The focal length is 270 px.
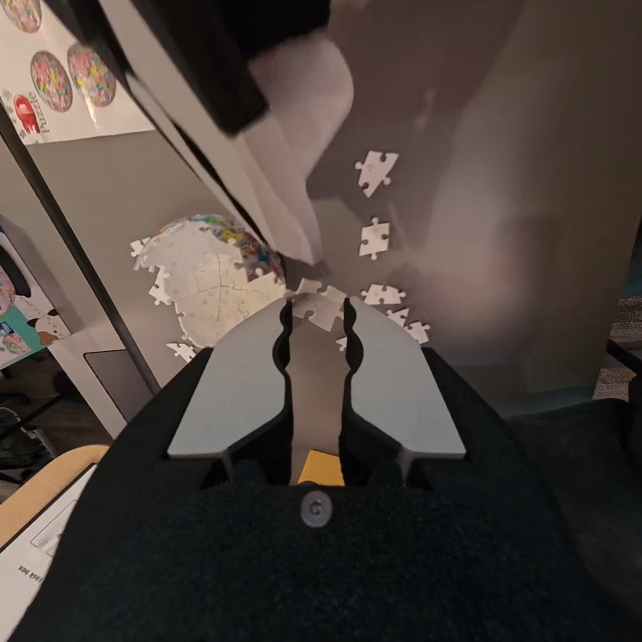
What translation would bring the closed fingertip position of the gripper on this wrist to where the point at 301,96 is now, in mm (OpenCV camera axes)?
(-5, -61, -58)

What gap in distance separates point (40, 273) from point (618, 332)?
133.8 centimetres

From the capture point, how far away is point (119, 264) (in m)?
0.344

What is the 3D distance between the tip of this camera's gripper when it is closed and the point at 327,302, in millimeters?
6

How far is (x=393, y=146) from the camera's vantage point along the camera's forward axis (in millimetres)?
234

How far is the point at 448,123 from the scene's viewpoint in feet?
0.721

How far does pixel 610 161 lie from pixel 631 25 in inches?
3.18

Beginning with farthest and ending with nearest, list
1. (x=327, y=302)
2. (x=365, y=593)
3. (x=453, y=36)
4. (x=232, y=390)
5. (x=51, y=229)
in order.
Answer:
(x=51, y=229)
(x=453, y=36)
(x=327, y=302)
(x=232, y=390)
(x=365, y=593)

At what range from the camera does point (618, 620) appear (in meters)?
0.170

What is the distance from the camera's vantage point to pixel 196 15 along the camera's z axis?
0.186 ft

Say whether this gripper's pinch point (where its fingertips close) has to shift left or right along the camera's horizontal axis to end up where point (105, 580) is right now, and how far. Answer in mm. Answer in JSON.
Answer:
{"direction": "left", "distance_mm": 31}

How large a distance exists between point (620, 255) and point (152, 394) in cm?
60.8

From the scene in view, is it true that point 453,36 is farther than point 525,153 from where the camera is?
No

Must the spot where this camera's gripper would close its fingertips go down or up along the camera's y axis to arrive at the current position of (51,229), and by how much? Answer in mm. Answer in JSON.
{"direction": "up", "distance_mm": 105}

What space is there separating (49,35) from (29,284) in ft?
0.954

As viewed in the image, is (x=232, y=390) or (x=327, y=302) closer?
(x=232, y=390)

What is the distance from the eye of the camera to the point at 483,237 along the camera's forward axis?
25.1cm

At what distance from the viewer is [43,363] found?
5.064 feet

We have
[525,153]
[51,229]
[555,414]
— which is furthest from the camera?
[51,229]

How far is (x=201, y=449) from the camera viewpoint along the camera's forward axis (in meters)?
0.062

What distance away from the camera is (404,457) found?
0.062 metres

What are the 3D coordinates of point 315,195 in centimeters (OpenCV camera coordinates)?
(-0.6, -12.3, 26.3)

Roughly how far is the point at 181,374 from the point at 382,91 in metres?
0.261

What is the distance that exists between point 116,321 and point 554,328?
54.5 centimetres

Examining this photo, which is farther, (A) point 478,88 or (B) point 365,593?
(A) point 478,88

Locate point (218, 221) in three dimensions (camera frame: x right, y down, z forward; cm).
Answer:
(-8.1, -7.9, 21.3)

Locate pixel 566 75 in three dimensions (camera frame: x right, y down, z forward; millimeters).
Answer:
(177, -178, 195)
